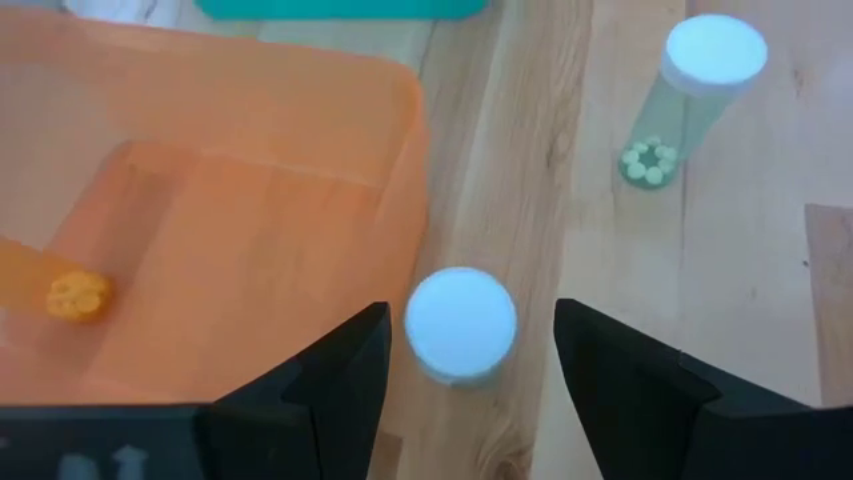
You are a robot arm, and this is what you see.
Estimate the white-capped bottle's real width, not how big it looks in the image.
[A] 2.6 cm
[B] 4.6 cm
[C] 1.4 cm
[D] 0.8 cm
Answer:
A
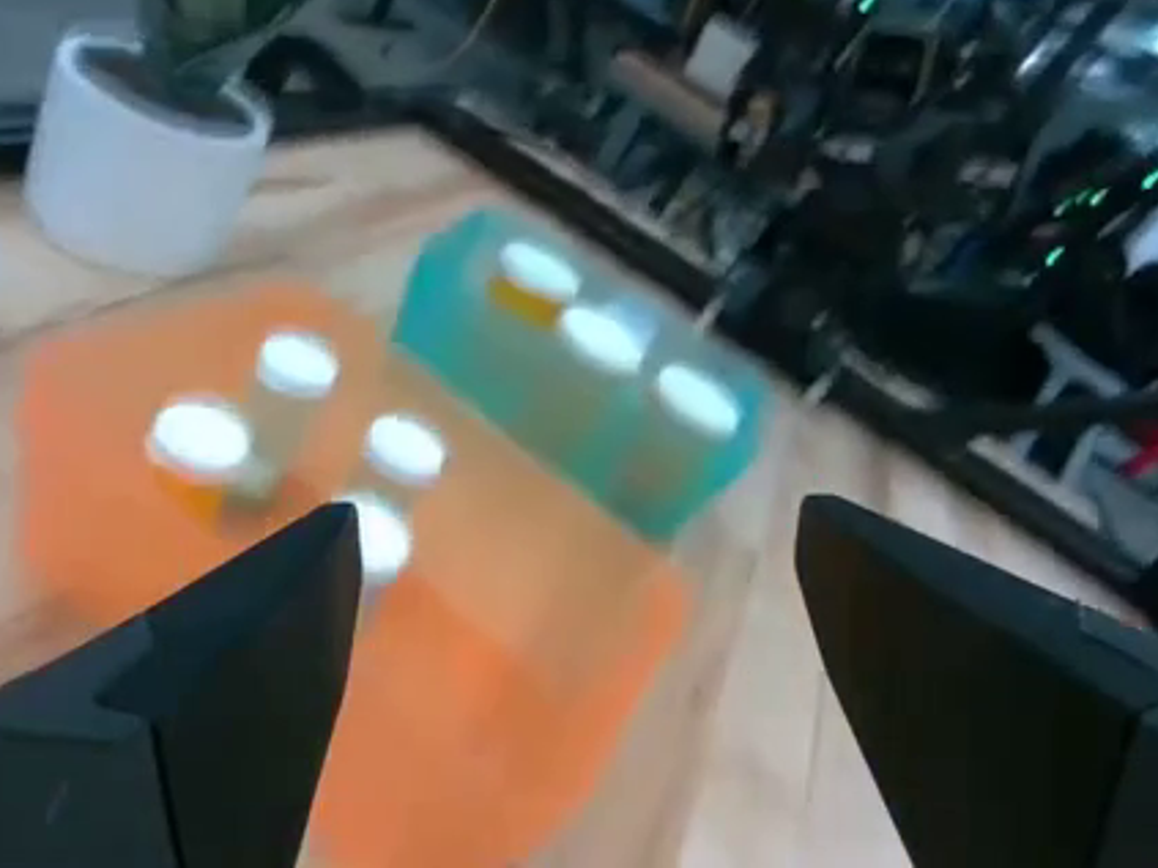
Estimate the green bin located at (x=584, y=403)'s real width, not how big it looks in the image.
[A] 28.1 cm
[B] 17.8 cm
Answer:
B
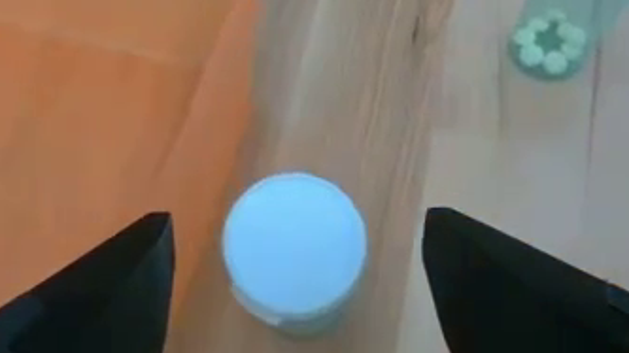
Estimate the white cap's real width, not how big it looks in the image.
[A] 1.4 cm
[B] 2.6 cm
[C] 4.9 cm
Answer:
B
